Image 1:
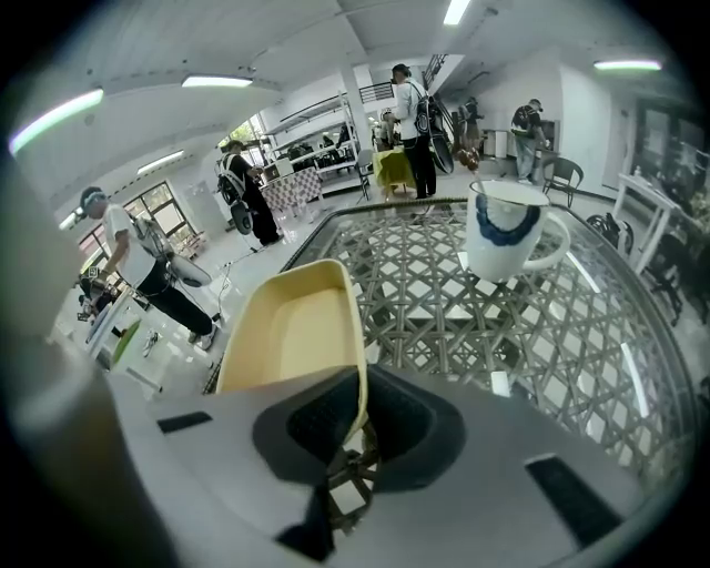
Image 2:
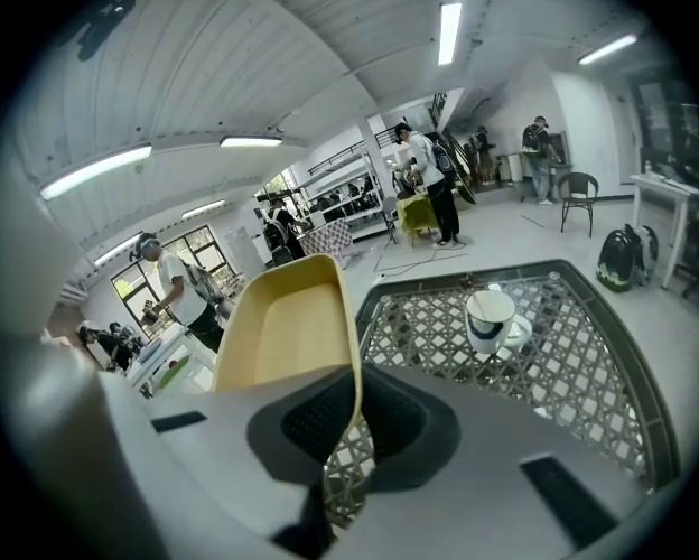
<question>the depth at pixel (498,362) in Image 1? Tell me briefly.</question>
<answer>Roughly 0.116 metres from the viewpoint.</answer>
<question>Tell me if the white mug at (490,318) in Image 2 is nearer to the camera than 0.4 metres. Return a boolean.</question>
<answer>true</answer>
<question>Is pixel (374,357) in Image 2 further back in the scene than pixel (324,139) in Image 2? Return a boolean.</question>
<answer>false</answer>
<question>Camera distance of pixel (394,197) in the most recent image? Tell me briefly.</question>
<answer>The depth is 2.834 metres.</answer>
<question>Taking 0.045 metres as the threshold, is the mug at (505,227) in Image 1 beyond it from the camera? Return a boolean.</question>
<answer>true</answer>
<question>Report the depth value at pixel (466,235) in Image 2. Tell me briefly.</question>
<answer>2.061 metres from the camera.</answer>
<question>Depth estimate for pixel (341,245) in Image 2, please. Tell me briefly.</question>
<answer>Pixel (341,245) in Image 2 sits about 2.786 metres away.</answer>
